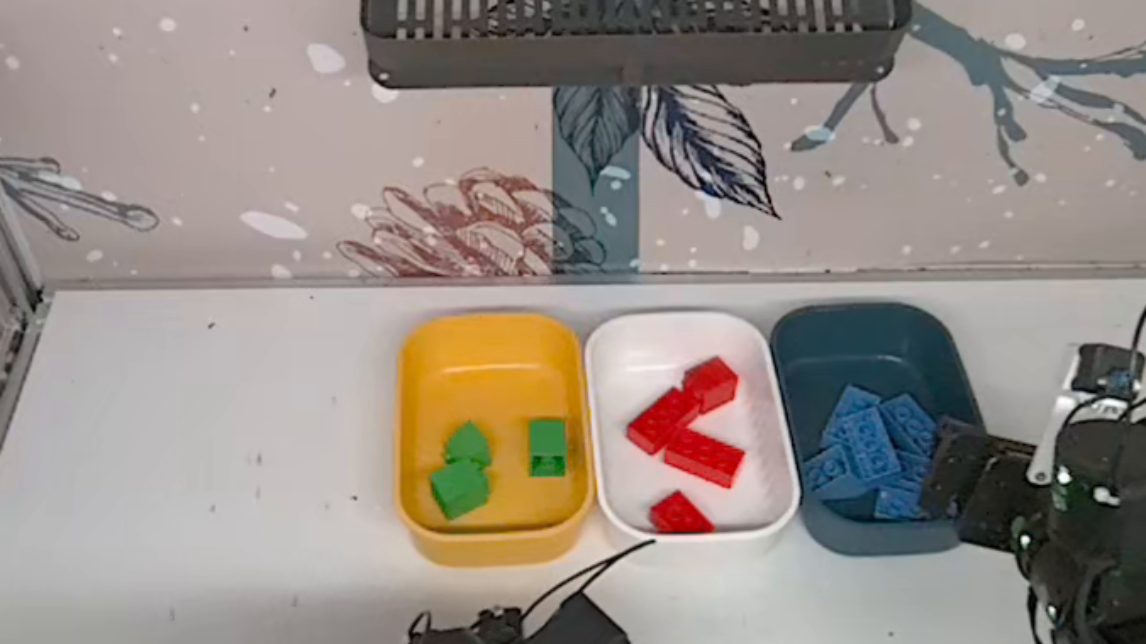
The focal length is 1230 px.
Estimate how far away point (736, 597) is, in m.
1.00
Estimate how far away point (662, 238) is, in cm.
124.5
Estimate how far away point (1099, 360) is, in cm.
73.4
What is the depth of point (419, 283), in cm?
126.2
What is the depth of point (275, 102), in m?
1.12
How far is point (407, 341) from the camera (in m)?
1.10
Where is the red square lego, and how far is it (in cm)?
(711, 383), 111.5 cm
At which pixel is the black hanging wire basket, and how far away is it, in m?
(797, 7), 1.078 m
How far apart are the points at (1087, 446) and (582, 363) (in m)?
0.49
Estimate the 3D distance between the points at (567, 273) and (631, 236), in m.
0.08
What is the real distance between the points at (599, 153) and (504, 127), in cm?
9.5
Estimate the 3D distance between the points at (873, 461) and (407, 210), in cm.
51.0
